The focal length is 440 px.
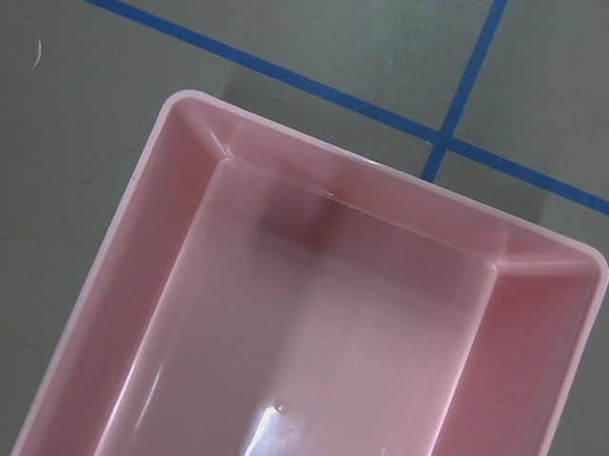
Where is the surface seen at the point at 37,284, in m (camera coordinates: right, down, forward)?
(-0.198, 0.043, 0.324)

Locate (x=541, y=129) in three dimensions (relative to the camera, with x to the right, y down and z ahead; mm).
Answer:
(178, -73, 332)

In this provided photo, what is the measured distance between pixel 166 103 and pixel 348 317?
0.189 m

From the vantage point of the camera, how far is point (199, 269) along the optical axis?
32.1cm

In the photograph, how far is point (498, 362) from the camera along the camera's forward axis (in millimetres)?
280

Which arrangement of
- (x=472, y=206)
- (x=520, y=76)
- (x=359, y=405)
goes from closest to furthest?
(x=472, y=206) < (x=359, y=405) < (x=520, y=76)

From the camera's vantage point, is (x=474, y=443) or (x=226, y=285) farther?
(x=226, y=285)

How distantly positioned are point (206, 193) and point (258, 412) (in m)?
0.163

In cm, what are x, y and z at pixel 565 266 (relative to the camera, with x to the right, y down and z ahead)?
(14.4, 2.2, 24.3)

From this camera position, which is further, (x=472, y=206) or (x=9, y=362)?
(x=9, y=362)

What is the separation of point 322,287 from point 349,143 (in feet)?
0.359

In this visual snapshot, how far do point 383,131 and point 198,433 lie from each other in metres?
0.258

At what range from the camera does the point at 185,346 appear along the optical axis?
12.48 inches

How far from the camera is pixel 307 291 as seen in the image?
1.050 feet

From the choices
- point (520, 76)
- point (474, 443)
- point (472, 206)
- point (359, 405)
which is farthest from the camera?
point (520, 76)

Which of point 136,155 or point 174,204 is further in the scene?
point 136,155

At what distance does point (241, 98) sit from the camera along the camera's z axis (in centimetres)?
33.4

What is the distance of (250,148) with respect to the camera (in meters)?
0.283

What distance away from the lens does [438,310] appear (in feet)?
1.046

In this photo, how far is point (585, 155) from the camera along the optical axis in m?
0.330

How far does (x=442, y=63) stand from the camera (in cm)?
33.5

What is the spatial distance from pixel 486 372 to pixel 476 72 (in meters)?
0.219

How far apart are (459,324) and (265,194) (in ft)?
0.558
